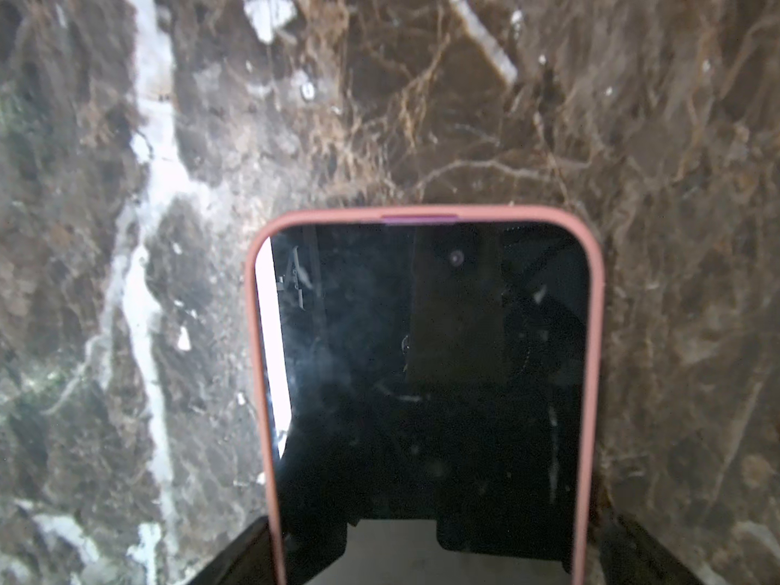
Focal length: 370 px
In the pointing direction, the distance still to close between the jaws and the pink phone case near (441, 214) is 0.7 in.
